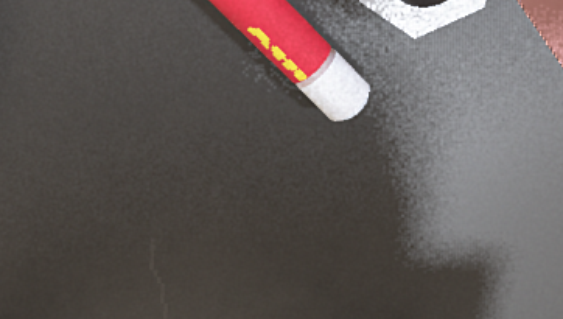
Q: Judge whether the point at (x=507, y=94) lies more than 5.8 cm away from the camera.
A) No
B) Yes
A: B
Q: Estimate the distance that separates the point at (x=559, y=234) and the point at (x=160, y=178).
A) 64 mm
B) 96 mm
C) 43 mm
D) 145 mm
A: A
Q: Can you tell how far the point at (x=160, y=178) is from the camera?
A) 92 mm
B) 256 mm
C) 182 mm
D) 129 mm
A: D
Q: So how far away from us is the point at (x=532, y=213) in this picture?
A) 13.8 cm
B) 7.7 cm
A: A
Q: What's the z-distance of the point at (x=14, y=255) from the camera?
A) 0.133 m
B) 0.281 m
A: A
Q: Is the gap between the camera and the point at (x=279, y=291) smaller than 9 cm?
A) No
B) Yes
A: A
